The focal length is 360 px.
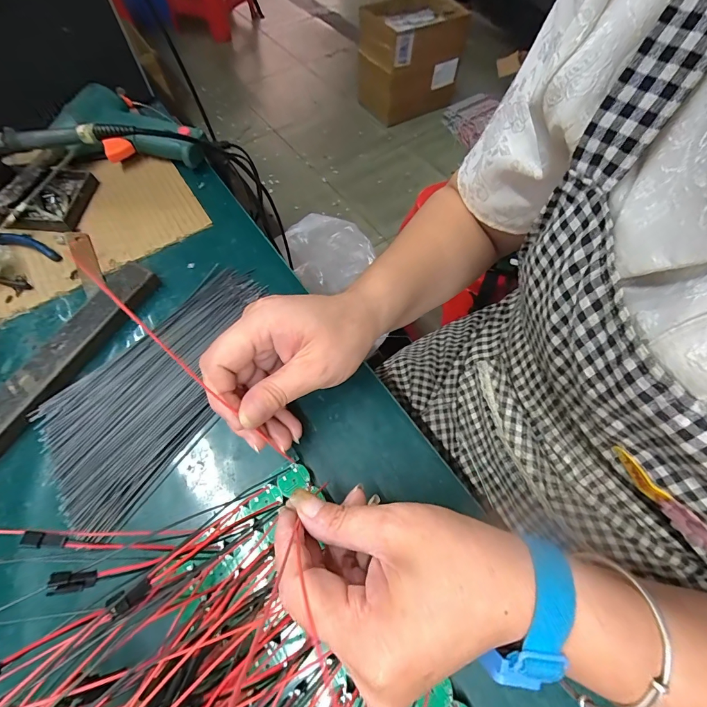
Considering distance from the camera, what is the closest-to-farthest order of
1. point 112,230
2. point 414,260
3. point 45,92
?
point 414,260 → point 112,230 → point 45,92

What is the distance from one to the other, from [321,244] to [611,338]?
59.2 cm

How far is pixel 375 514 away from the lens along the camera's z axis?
0.575 ft

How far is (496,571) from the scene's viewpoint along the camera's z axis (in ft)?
0.499

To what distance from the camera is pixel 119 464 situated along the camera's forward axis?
0.256 metres

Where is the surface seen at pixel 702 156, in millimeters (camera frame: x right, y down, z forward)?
(145, -82, 151)

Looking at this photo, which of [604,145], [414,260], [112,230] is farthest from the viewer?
[112,230]

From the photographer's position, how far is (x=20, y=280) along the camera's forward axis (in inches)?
13.03

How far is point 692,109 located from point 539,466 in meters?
0.241

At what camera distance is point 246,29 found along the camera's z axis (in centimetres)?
216.0

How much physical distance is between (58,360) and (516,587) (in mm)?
340

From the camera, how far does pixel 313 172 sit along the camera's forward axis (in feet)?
4.835

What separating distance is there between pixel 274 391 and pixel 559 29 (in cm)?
26.4

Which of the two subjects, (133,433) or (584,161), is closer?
(584,161)

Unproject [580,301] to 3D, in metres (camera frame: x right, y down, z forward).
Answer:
(0.119, -0.027, 0.191)

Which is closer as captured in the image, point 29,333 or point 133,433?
point 133,433

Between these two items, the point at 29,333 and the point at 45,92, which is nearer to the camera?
the point at 29,333

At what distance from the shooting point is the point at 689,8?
0.150 metres

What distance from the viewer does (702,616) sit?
0.590ft

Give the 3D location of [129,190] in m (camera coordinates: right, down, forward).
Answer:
(-0.238, -0.173, 0.385)

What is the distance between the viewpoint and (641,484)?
211mm

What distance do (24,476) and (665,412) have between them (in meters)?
0.388

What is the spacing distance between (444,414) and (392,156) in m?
1.477
